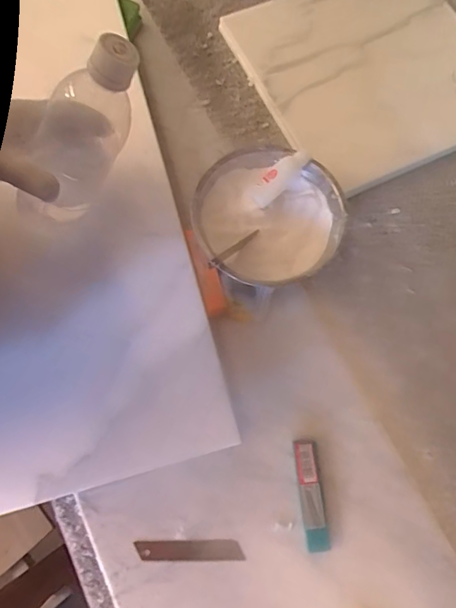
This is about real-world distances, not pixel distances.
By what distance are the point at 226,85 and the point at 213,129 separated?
0.242 ft

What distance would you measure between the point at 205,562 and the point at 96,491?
0.121 meters

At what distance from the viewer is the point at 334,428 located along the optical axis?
0.466 m

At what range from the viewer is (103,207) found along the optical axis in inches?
19.46

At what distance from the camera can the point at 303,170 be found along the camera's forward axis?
1.699ft

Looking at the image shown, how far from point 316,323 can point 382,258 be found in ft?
0.407

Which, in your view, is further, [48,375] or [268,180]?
[268,180]

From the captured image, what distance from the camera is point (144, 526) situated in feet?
1.435

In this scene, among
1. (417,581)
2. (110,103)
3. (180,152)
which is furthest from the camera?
(180,152)

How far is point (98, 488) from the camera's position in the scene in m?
0.444

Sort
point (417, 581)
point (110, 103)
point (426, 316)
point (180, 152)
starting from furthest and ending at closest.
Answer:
point (180, 152) → point (426, 316) → point (417, 581) → point (110, 103)

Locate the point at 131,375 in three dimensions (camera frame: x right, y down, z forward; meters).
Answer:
(-0.093, 0.068, 0.445)

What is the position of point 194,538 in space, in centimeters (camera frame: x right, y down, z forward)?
(-3.1, 22.1, 43.6)

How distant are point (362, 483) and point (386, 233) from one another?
28.7cm

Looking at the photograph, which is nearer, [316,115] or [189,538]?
[189,538]

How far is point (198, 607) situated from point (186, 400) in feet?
0.604

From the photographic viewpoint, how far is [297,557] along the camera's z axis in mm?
430

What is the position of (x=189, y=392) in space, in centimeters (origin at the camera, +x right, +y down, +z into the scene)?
(-3.6, 8.3, 43.5)

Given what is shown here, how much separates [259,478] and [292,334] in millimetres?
149

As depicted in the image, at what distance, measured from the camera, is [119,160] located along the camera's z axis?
0.508 meters

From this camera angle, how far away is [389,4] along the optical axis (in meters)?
0.651

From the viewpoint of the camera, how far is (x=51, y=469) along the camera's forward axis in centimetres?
44.3

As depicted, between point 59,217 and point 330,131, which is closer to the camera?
point 59,217
